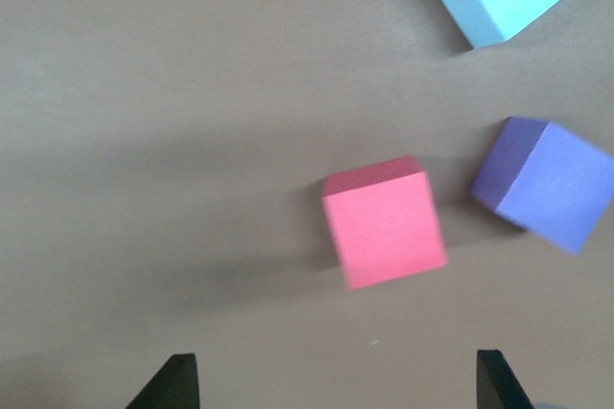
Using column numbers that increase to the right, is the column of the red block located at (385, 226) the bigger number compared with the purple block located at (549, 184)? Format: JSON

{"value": "no"}

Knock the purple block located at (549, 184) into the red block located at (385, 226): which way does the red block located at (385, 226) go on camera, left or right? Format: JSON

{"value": "left"}

